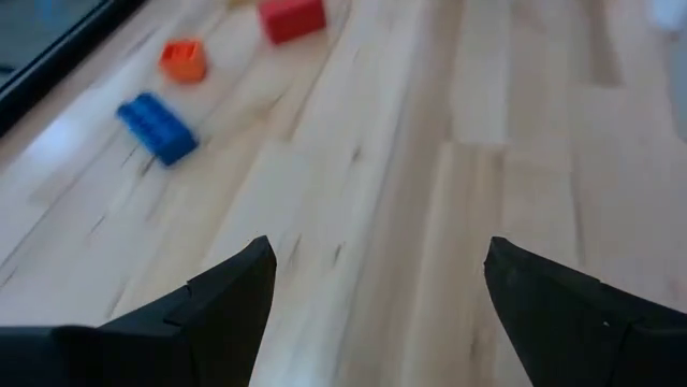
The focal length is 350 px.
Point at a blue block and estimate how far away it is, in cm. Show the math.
Pixel: (161, 130)
Endpoints: (142, 142), (172, 113)
Apparent span = sqrt((172 - 142)^2 + (142 - 113)^2) = 42 px
Actual span ≈ 3.1 cm
Distance = focal length * actual span / apparent span = 350 * 3.1 / 42 = 25.8 cm
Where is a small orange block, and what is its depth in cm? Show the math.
Pixel: (183, 63)
Endpoints: (183, 40), (183, 82)
Apparent span = 82 - 40 = 42 px
Actual span ≈ 3.8 cm
Distance = focal length * actual span / apparent span = 350 * 3.8 / 42 = 31.7 cm
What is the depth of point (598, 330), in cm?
6.3
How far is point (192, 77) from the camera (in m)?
0.311
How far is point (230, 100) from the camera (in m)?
0.298
